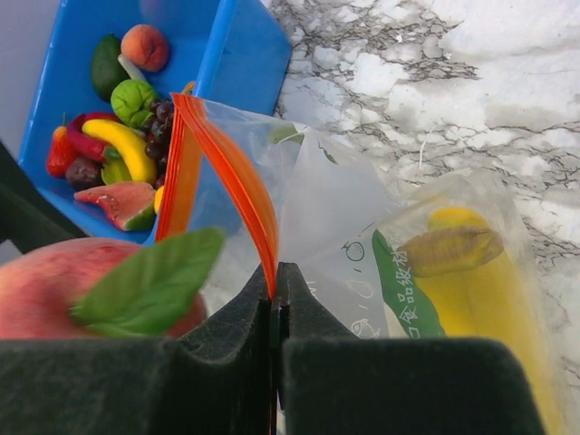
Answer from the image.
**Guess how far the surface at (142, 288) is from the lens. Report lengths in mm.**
114 mm

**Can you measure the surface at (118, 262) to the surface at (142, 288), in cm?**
1.4 cm

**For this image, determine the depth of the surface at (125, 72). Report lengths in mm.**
589 mm

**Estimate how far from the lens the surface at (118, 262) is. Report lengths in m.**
0.121 m

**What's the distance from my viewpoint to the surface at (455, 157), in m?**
0.326 m

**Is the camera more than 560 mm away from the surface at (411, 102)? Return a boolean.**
false

